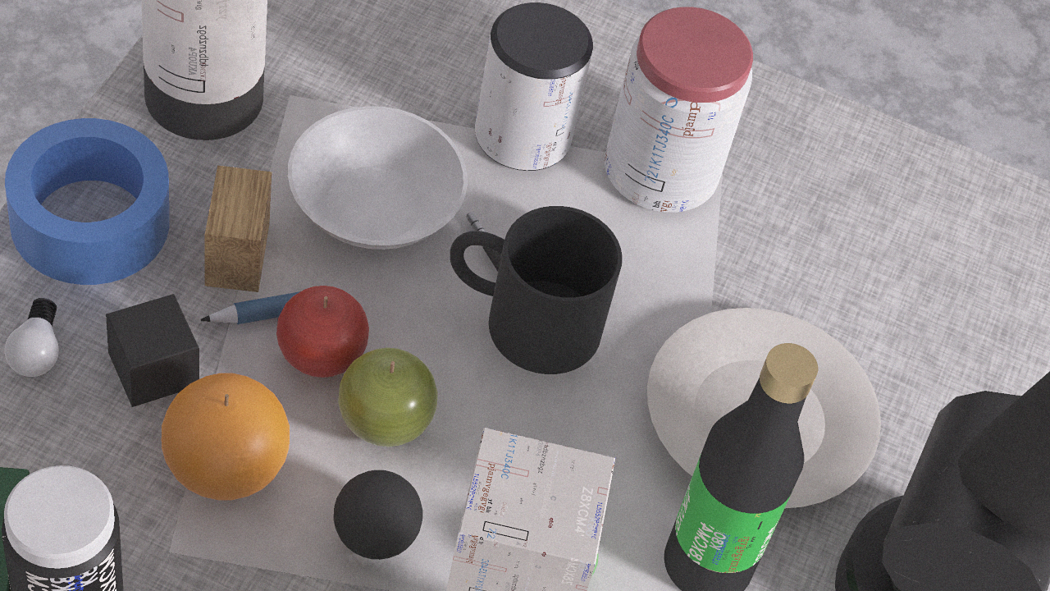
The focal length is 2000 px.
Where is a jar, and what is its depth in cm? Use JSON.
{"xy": [61, 533], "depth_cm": 112.6}
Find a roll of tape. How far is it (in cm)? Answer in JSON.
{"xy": [81, 162], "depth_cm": 141.7}
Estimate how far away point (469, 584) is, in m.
1.09
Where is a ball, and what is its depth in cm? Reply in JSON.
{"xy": [377, 515], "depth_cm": 124.3}
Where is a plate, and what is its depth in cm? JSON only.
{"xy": [727, 376], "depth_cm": 140.2}
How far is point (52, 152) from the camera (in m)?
1.39
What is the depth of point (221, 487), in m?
1.25
